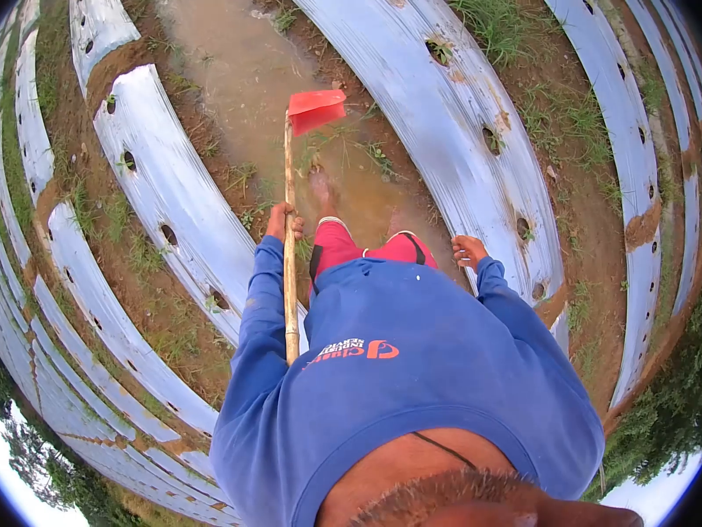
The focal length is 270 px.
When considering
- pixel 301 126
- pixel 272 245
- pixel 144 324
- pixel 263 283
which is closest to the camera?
pixel 263 283

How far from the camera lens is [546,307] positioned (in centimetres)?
132.8

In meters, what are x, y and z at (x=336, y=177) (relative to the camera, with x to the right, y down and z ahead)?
(-0.065, -0.388, 1.170)

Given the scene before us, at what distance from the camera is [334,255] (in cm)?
70.2

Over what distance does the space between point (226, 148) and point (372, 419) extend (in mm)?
1319

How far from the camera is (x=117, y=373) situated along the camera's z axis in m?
1.83

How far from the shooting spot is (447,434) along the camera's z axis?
16.4 cm

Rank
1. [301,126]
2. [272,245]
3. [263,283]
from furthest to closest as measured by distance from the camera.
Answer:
[301,126], [272,245], [263,283]

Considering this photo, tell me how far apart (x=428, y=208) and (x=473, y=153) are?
0.35 meters

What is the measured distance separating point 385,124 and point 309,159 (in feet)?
1.23

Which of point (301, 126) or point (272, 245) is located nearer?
point (272, 245)

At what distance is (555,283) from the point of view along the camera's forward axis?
4.058ft

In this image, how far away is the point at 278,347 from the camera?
428mm

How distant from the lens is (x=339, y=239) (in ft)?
2.49

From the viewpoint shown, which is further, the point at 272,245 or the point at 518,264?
the point at 518,264

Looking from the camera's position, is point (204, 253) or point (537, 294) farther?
point (537, 294)

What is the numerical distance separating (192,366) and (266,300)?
5.615 feet

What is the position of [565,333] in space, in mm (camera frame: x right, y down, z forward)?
(1517, 505, 1405)

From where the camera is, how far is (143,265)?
1320 millimetres

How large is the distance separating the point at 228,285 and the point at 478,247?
1070 millimetres

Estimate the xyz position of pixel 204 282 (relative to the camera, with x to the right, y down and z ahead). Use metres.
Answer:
(-0.721, 0.099, 1.192)

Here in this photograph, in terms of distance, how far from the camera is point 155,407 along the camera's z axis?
72.95 inches

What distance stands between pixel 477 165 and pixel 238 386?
1119 millimetres
